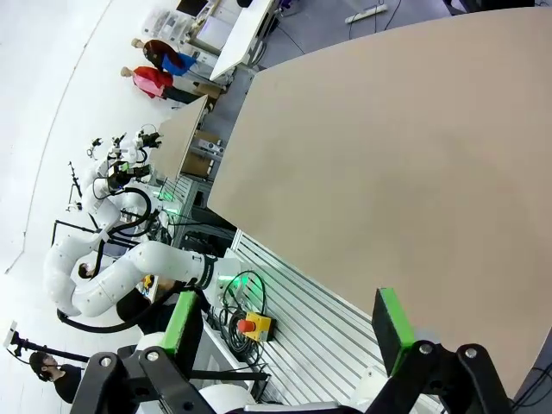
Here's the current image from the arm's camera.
What is the depth value of the spot at pixel x=153, y=76? Reply in plain English. The spot at pixel x=153, y=76 is at a depth of 4.38 metres.
Report the depth value at the spot at pixel x=35, y=328. Reply in plain English. From the lens, the spot at pixel x=35, y=328 is about 3.42 metres away.
Between the spot at pixel x=380, y=113 and the spot at pixel x=75, y=126, which is nearer the lens? Reply in plain English. The nearer to the camera, of the spot at pixel x=75, y=126 and the spot at pixel x=380, y=113, is the spot at pixel x=380, y=113.
Find the distance between the spot at pixel x=59, y=81 and the camera. Reply in plain English. In camera coordinates, the spot at pixel x=59, y=81 has a depth of 3.90 metres.
Camera-to-spot at pixel x=481, y=89 range? Reply in plain English. The camera is separated from the spot at pixel x=481, y=89 by 0.41 metres.
Distance, the spot at pixel x=111, y=38 to the spot at pixel x=35, y=328? Reply in plain English. A straight line from the spot at pixel x=111, y=38 to the spot at pixel x=35, y=328 would be 4.69 metres long.
What distance separates the spot at pixel x=111, y=38 from the camera? Reply in plain English. The spot at pixel x=111, y=38 lies at roughly 4.08 metres from the camera.
In the actual world, the spot at pixel x=481, y=89 is how far from the spot at pixel x=153, y=76? Reply in plain English. The direct distance between the spot at pixel x=481, y=89 and the spot at pixel x=153, y=76 works out to 4.99 metres.
